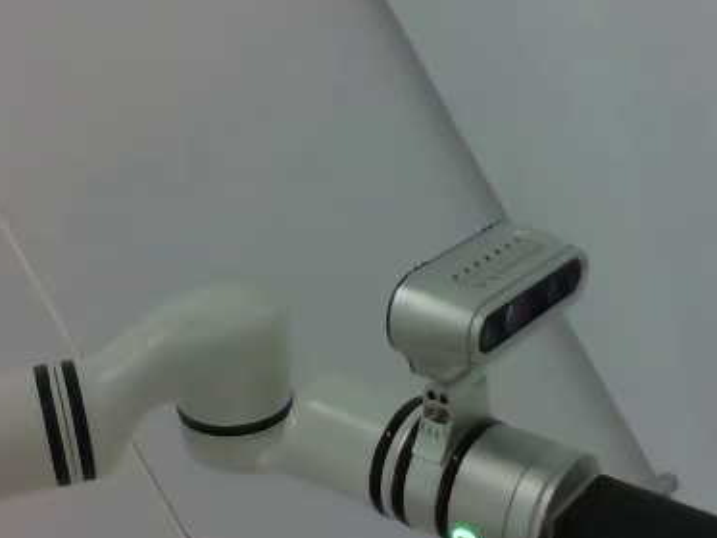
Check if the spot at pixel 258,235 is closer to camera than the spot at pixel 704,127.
no

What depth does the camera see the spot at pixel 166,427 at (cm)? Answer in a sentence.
The spot at pixel 166,427 has a depth from the camera of 89.4 centimeters.

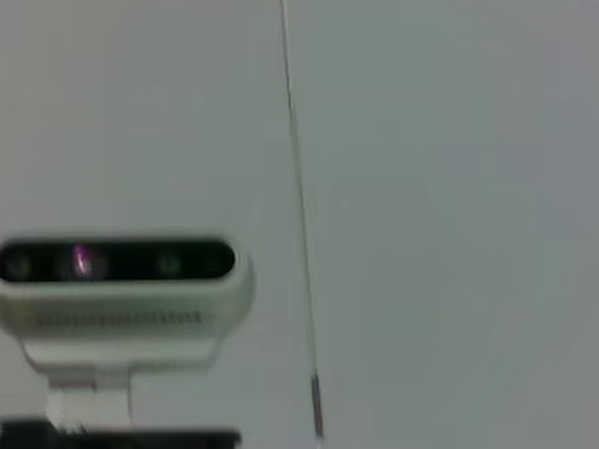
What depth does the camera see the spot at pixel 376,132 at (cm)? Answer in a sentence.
The spot at pixel 376,132 has a depth from the camera of 72.7 centimeters.

